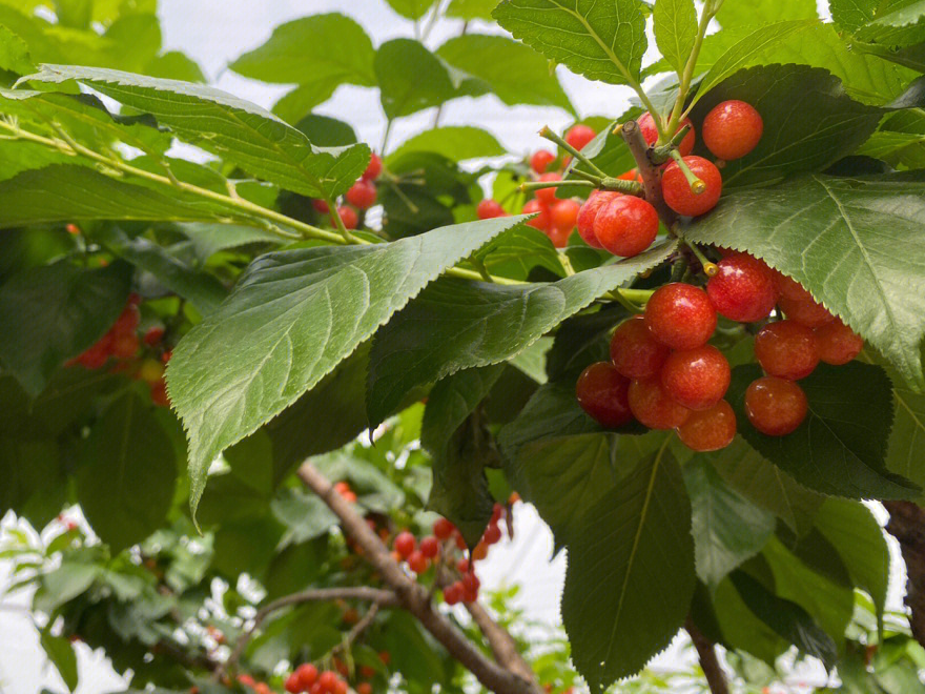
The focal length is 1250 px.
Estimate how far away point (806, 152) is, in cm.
36.6
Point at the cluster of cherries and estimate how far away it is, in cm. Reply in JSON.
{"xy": [700, 369], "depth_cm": 35.4}
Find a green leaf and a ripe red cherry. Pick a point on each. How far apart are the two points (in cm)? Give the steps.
Green leaf: pixel (296, 330), depth ≈ 33.8 cm
Ripe red cherry: pixel (743, 289), depth ≈ 34.1 cm
Gap in the image plane ≈ 12.2 cm
Depth gap = 34.1 − 33.8 = 0.3 cm
Straight-line distance = √(gap in the image plane² + depth gap²) = √(12.2² + 0.3²) = 12.2 cm
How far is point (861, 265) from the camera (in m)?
0.31
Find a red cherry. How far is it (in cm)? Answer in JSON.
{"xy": [680, 317], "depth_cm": 34.6}
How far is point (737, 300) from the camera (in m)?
0.34
